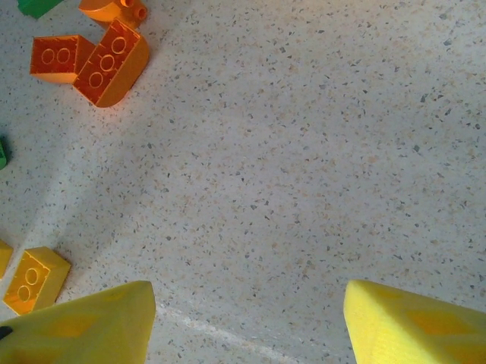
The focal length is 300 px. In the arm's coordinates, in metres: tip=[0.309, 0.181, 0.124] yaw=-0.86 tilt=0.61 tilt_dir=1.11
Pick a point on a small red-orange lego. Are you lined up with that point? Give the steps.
Small red-orange lego: at (58, 60)
Spot straight below the gripper: (291, 251)
Offset right in the image ≈ -0.181 m
Offset up in the image ≈ 0.151 m
Image right, in the arm's axes = (cos(yaw), sin(yaw)) = (cos(-0.86), sin(-0.86)) = (0.652, -0.758)
Image up, in the arm's axes = (-sin(yaw), cos(yaw)) = (0.758, 0.652)
Move = offset right × image right + offset up × image up = -0.181 × (0.652, -0.758) + 0.151 × (0.758, 0.652) = (-0.004, 0.236) m
Target = tip + move = (0.309, 0.181) + (-0.004, 0.236) = (0.305, 0.417) m
Distance to move = √((-0.004)² + 0.236²) = 0.236 m
Lined up (within 0.02 m)? 0.236 ≥ 0.02, so no
